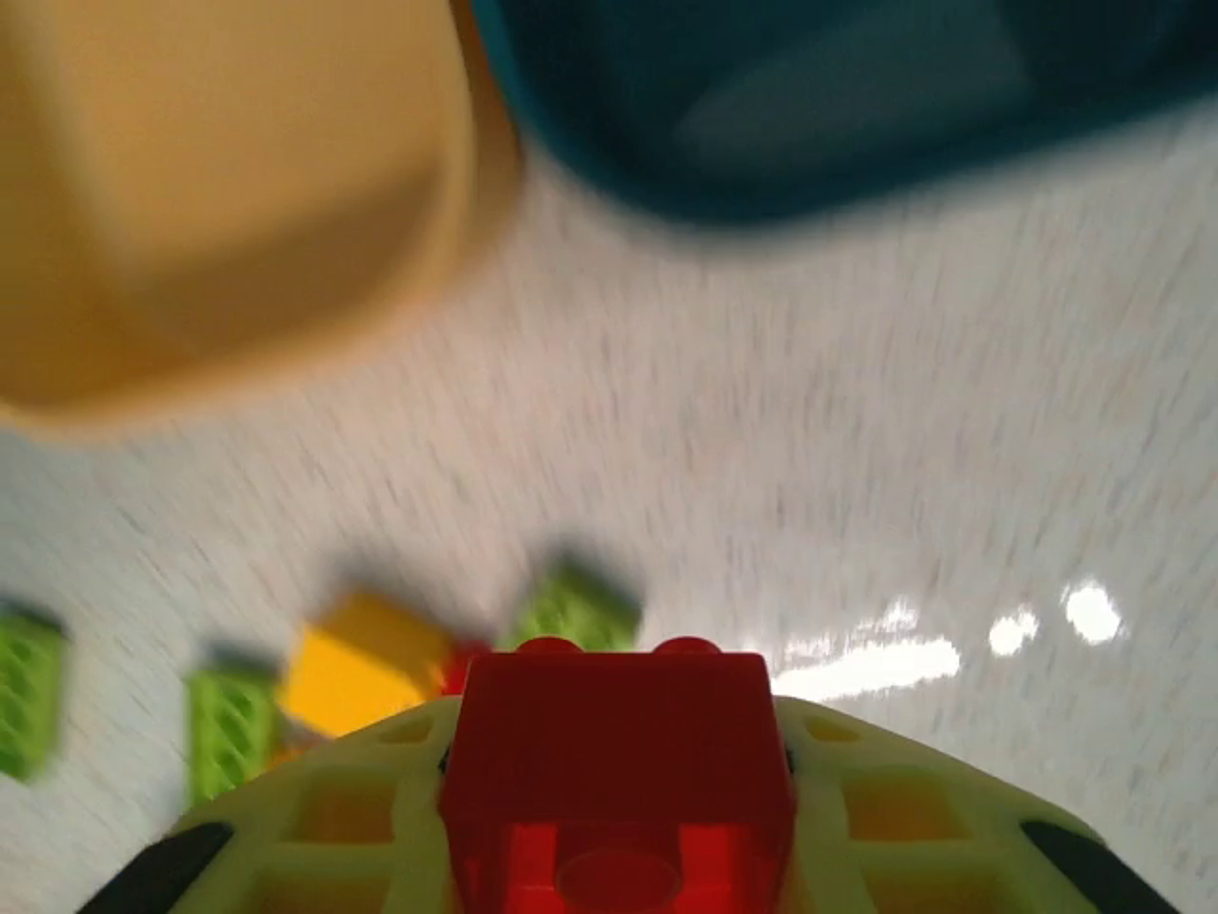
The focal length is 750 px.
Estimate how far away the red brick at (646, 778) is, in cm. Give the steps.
Real span ≈ 2.9 cm
Opposite edges: (446, 778), (788, 778)
Span in pixels = 788 - 446 = 342 px
Depth = focal length × real span / span in pixels = 750 × 2.9 / 342 = 6.4 cm
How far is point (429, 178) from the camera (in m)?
0.211
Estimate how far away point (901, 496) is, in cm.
20.7
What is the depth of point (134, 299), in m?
0.236
